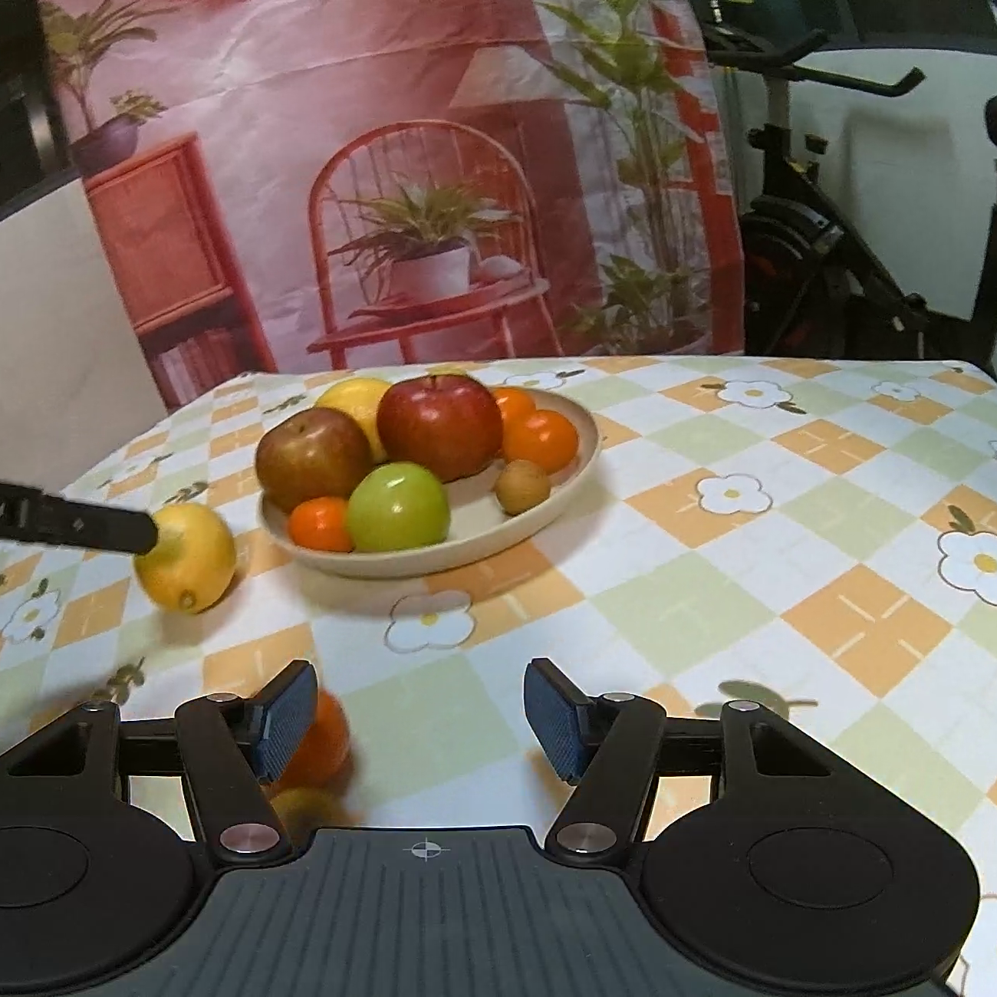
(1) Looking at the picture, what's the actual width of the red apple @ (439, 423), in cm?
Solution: 6.6 cm
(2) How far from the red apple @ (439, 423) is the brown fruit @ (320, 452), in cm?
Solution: 6.4 cm
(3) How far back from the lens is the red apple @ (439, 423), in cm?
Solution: 29.5 cm
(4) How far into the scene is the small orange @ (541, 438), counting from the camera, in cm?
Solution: 29.6 cm
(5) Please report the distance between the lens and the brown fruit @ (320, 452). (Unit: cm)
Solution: 29.7 cm
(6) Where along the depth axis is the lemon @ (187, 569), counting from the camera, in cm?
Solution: 26.3 cm
